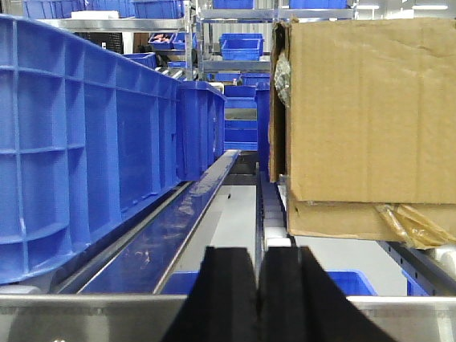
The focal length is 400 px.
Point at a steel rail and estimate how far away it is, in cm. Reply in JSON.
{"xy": [80, 334], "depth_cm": 22.5}
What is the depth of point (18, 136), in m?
0.244
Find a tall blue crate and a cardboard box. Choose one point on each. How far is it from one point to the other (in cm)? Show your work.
Tall blue crate: at (80, 141), depth ≈ 29.8 cm
Cardboard box: at (392, 108), depth ≈ 33.5 cm
Difference across the image ≈ 24.6 cm
Depth difference = 33.5 − 29.8 = 3.7 cm
Total distance = √(difference across the image² + depth difference²) = √(24.6² + 3.7²) = 24.9 cm
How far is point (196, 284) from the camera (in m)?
0.094
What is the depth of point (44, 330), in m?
0.225
